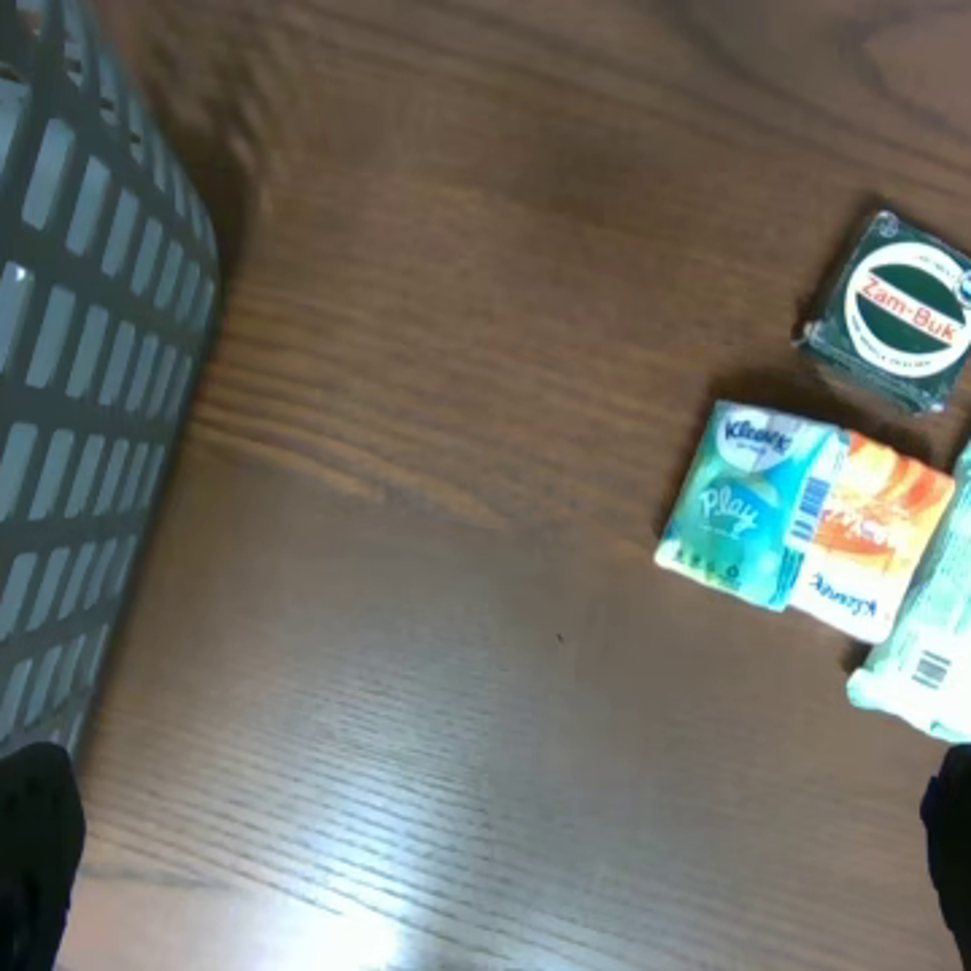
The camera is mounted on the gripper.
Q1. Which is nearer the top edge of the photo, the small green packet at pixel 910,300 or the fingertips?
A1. the small green packet at pixel 910,300

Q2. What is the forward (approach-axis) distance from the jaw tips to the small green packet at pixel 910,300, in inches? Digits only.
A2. 11

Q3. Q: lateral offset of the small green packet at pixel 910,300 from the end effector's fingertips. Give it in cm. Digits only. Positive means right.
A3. 17

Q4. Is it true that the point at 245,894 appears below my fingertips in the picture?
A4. yes

